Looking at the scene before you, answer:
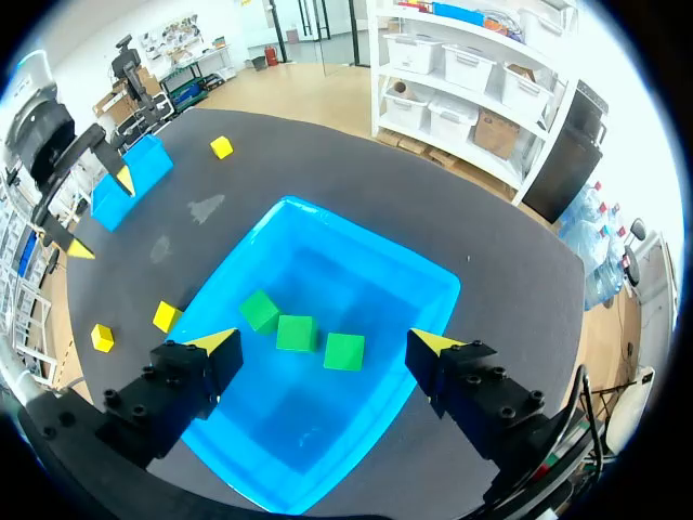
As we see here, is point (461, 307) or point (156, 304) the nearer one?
point (461, 307)

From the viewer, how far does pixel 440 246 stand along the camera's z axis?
24.3cm

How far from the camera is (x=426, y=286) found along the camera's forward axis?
17.2 cm

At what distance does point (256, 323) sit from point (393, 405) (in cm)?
13.1

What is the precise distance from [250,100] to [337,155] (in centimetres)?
263.8

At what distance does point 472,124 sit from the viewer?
3.166ft

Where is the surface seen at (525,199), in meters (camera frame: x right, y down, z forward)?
(1.256, -0.346, 1.067)

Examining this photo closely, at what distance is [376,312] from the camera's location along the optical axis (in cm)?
21.0

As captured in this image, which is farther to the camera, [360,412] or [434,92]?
[434,92]

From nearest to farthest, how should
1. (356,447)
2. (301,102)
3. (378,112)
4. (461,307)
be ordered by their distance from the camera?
(356,447) < (461,307) < (378,112) < (301,102)

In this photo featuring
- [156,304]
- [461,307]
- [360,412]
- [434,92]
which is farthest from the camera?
[434,92]

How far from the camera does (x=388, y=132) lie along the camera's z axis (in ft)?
4.747

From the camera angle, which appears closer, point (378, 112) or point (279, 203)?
point (279, 203)

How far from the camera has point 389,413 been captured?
0.377 ft

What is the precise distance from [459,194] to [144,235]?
0.520 meters

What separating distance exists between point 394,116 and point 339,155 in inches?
49.41

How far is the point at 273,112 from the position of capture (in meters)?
1.866

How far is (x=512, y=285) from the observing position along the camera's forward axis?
0.680ft

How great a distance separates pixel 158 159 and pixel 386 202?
0.466 meters

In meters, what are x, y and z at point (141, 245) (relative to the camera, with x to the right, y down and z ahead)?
(-0.340, -0.013, 0.301)

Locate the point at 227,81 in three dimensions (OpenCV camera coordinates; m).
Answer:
(-1.842, -3.011, 2.871)

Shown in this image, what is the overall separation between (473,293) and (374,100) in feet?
4.838

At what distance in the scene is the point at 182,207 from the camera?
0.328 meters
